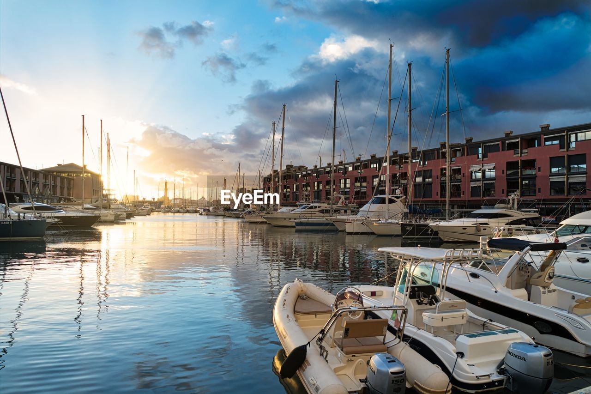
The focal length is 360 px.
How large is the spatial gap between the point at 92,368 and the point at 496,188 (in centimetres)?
6225

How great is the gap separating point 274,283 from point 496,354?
1018cm

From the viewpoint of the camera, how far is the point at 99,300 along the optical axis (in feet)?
40.9

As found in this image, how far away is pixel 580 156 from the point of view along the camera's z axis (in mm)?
49156

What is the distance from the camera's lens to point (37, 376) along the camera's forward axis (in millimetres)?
6922

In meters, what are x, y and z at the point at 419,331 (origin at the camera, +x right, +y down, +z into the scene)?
(2.49, 2.71, 7.25)

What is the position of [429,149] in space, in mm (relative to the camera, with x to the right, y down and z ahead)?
(25740, -9038, 69188)

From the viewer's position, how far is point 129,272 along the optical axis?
694 inches

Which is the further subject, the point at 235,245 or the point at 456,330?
the point at 235,245

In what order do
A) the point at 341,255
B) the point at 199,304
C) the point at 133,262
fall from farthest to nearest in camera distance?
1. the point at 341,255
2. the point at 133,262
3. the point at 199,304

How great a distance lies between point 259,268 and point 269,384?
12804 mm

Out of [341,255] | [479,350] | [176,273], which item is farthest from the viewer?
[341,255]

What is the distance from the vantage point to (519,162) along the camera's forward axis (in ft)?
182

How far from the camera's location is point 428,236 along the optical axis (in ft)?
121

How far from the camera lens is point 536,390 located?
5707 mm

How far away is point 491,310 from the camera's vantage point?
30.8 feet

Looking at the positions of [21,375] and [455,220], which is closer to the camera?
[21,375]

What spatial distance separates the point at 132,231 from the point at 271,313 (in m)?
38.2

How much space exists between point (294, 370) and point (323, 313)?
2791 mm

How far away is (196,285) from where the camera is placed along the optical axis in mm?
15086

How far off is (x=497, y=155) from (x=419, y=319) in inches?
2291

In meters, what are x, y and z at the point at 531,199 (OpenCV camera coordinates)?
(34.45, 0.40, 52.69)

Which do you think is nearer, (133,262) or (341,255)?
(133,262)
